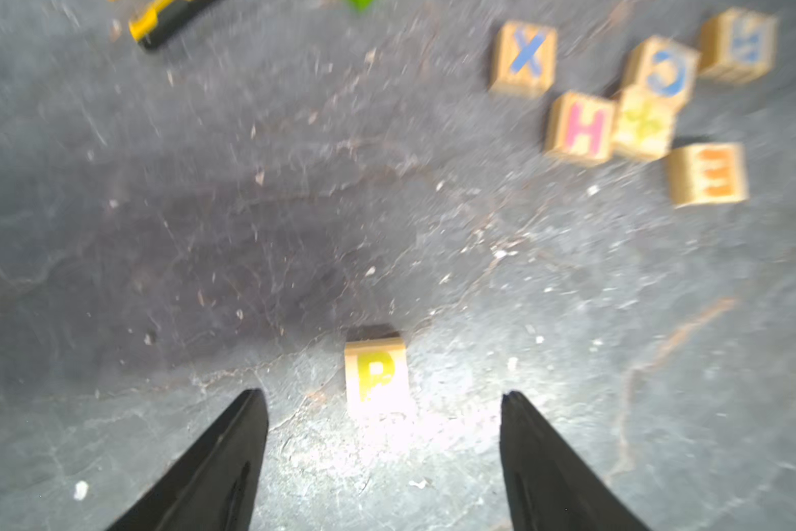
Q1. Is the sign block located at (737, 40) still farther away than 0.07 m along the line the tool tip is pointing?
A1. Yes.

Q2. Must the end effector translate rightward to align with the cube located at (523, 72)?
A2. Yes.

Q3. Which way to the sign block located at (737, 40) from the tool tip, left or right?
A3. right

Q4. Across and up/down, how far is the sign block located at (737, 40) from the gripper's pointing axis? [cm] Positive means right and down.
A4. [20.4, -8.5]

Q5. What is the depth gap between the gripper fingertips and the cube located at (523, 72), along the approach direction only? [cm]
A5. 13.3

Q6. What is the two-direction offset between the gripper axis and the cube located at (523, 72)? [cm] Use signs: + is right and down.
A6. [7.7, -7.1]

